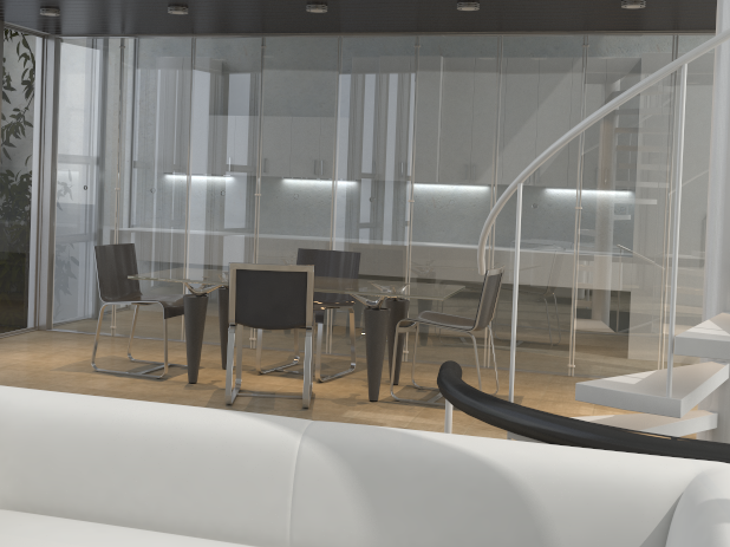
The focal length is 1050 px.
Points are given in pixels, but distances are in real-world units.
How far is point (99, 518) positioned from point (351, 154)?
5784 mm

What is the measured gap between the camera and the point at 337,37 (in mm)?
8742

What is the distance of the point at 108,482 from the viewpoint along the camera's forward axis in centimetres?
323

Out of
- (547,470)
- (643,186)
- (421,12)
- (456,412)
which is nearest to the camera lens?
(547,470)

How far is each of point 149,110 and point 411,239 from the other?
2613 millimetres

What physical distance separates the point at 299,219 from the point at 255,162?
0.62m

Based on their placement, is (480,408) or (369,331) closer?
(480,408)

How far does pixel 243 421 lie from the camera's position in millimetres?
3228

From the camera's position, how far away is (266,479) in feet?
10.2

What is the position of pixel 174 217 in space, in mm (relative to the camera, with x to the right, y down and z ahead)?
(-1682, -489, 9154)

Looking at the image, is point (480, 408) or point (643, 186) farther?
point (643, 186)

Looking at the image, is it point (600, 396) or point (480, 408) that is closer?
point (600, 396)

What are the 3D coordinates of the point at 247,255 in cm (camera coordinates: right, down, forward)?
(-101, -15, 896)

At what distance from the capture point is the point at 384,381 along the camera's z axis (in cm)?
783

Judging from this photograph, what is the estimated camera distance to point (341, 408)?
6.81 meters

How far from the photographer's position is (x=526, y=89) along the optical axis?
8.32 metres

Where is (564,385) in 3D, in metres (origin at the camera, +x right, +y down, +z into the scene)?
(1.48, 0.83, 7.98)

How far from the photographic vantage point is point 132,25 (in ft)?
27.9

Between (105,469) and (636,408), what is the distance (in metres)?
1.70

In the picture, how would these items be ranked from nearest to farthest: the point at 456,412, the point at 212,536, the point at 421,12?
the point at 212,536, the point at 456,412, the point at 421,12

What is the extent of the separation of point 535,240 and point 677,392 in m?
4.91

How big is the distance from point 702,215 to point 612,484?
220 inches

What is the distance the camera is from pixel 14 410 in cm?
336
